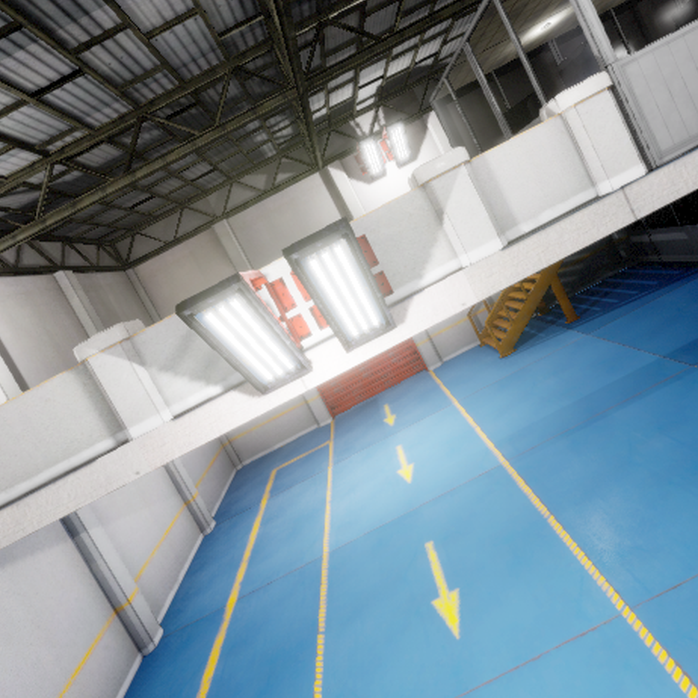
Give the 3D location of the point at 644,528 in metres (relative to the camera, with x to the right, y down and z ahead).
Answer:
(3.84, 2.29, 6.52)

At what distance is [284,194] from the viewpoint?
53.4 ft

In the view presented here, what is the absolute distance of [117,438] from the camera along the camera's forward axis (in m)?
5.52

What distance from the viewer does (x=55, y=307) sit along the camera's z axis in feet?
39.1

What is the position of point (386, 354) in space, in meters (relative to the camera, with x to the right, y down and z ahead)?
(1.33, 0.11, 17.42)

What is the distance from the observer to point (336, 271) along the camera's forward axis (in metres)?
4.24

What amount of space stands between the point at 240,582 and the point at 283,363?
7.32 meters

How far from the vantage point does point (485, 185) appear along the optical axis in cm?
506

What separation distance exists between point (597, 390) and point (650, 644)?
19.3 feet

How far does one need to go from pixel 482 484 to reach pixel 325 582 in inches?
131

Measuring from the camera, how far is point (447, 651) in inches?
252

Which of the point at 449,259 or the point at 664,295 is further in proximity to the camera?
the point at 664,295

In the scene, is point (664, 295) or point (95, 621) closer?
point (95, 621)

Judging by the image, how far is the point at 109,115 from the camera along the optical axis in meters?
8.48

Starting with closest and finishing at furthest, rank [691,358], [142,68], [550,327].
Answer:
[142,68] < [691,358] < [550,327]

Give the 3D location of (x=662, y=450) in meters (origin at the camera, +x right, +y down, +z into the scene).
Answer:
(4.85, 1.54, 7.63)

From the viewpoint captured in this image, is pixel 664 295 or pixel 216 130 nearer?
pixel 216 130

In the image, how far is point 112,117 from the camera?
8580 mm

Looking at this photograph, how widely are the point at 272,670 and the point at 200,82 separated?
9825mm

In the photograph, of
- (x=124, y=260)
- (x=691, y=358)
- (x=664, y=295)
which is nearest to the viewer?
(x=691, y=358)

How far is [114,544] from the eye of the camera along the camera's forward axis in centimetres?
1036

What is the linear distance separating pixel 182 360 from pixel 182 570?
882 cm

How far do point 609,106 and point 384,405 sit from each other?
12391 millimetres
